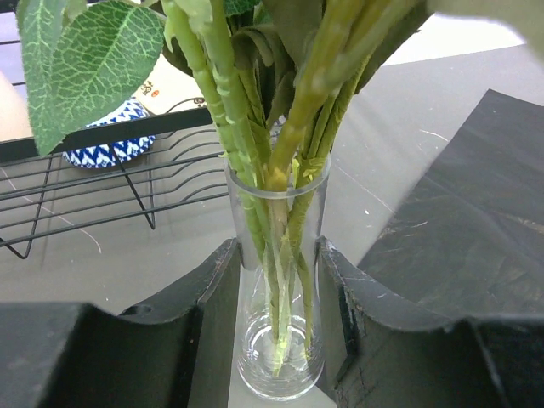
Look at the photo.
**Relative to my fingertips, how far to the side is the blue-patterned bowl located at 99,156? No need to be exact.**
left 21 cm

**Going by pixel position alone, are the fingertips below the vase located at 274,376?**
no

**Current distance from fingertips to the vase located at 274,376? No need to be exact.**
~14 cm

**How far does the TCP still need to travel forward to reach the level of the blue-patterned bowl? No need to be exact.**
~20 cm

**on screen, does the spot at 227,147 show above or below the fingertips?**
above

